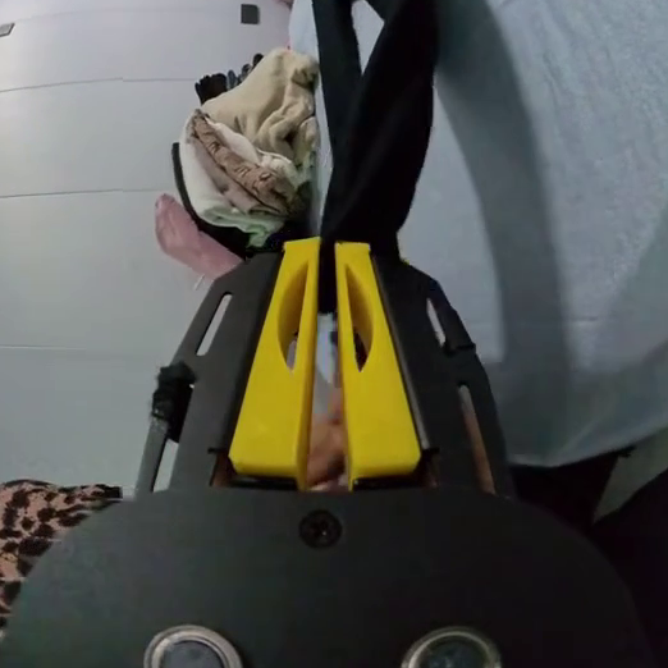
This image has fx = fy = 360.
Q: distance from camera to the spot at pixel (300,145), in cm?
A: I'd estimate 102.4 centimetres.
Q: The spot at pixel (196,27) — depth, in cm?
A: I'd say 159.1 centimetres.
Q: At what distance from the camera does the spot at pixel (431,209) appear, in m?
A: Roughly 0.543 metres from the viewpoint.
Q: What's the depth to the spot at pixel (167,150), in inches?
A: I'd estimate 60.9 inches.
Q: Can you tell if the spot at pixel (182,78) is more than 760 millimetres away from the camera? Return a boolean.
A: True
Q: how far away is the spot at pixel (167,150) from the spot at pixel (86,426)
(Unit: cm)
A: Looks like 137.5 centimetres.
